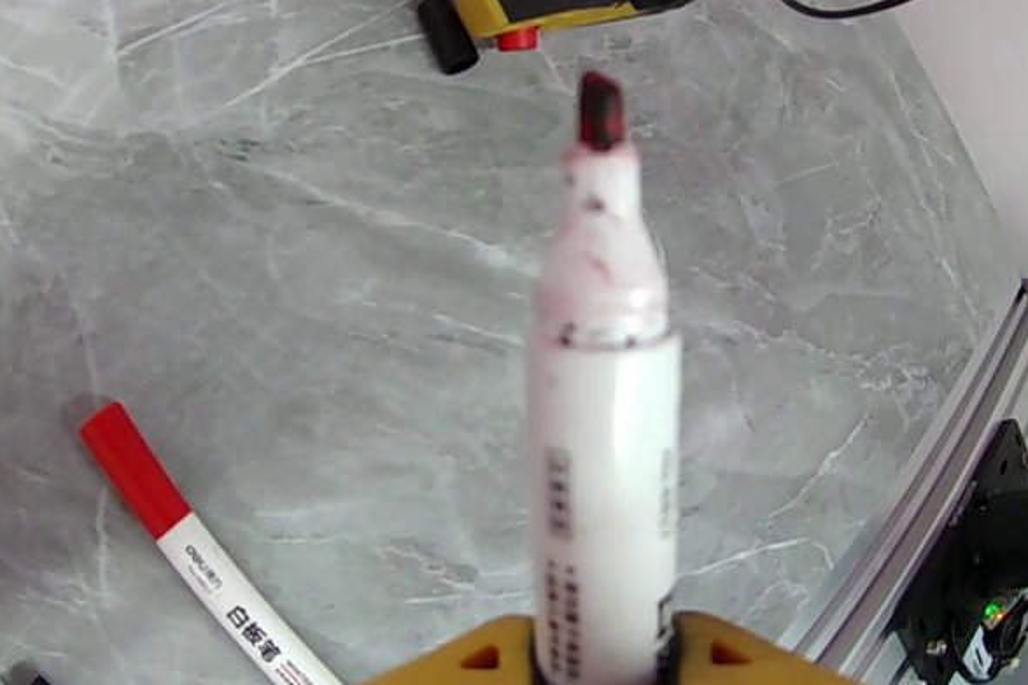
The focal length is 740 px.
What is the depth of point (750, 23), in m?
0.406
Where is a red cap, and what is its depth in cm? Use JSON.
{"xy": [111, 433], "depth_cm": 16.2}
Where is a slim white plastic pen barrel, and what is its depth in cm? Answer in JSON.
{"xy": [601, 347], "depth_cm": 6.5}
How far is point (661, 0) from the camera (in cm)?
26.2
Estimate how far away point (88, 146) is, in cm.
18.7
